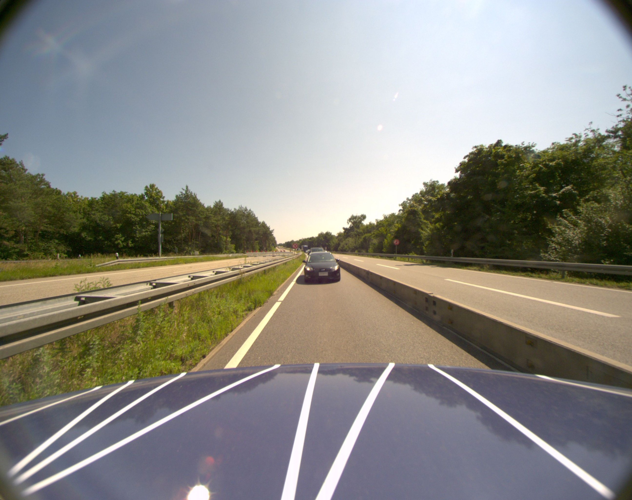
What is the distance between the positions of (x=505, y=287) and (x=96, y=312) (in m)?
12.0

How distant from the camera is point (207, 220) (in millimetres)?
52163

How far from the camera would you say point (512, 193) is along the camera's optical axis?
63.4 feet

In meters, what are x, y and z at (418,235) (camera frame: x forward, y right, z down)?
(38.35, 17.42, -2.90)

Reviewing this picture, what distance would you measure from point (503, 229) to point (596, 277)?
8736 mm

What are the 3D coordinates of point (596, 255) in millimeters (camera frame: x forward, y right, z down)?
(10085, 12682, 146)

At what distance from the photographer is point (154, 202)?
170ft

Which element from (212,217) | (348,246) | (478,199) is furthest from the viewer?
(348,246)

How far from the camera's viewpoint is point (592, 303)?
20.5 feet

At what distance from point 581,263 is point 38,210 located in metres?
55.3

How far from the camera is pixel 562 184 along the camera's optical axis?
2259cm

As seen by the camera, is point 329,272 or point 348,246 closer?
point 329,272

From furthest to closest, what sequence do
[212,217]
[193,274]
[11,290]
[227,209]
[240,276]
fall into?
[227,209]
[212,217]
[193,274]
[11,290]
[240,276]

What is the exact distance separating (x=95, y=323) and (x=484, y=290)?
1076 cm

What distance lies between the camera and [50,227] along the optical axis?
38.4m

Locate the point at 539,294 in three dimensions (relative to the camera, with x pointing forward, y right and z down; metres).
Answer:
(7.54, 7.54, 1.41)

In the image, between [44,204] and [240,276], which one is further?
[44,204]

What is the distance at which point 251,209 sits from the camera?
7773 cm

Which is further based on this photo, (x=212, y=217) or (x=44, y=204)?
(x=212, y=217)

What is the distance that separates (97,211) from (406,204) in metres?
62.8

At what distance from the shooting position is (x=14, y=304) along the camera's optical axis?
5.98 meters

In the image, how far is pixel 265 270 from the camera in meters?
10.9

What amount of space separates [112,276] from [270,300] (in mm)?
12044
